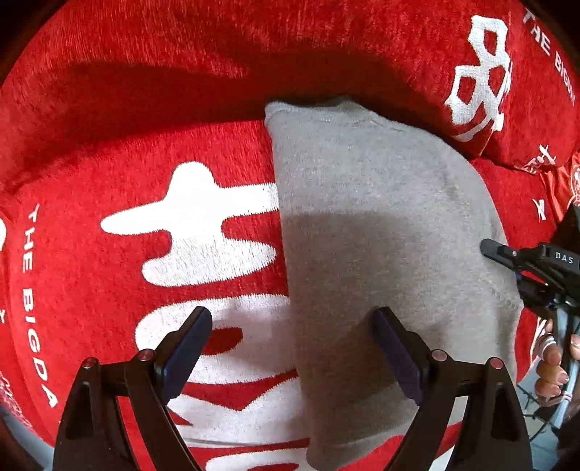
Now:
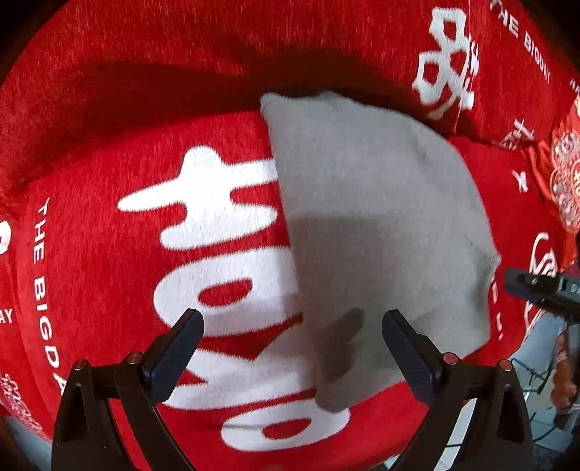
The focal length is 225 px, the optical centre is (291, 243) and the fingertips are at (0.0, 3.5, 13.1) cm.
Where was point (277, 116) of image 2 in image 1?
[282, 122]
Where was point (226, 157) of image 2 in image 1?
[221, 177]
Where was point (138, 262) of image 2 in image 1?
[120, 294]
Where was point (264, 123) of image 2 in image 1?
[267, 136]
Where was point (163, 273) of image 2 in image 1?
[145, 311]
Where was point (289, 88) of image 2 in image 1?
[300, 98]
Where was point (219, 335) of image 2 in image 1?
[204, 383]
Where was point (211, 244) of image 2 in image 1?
[198, 284]
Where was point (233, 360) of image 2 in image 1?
[218, 408]
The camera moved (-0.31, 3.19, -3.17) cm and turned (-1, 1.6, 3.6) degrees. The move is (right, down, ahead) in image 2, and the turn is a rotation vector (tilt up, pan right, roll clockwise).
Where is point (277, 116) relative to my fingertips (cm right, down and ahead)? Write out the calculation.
Match in image 1: (282, 122)
Lens distortion: too large to triangulate
Depth by eye ≈ 19.4 cm
Right of the camera ≈ -1.4 cm
Down from the camera ≈ -12.4 cm
Offset = (right, down, depth) - fingertips = (-1.4, -12.4, 19.4) - (0.0, 3.5, 13.1) = (-1.4, -15.9, 6.3) cm
Would closing now pinch that exact spot? no
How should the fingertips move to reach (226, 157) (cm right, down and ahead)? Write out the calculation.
Match in image 1: (221, 177)
Lens distortion: too large to triangulate
Depth by eye ≈ 20.9 cm
Right of the camera ≈ -6.5 cm
Down from the camera ≈ -8.7 cm
Offset = (right, down, depth) - fingertips = (-6.5, -8.7, 20.9) - (0.0, 3.5, 13.1) = (-6.5, -12.2, 7.8) cm
Would closing now pinch that exact spot? no
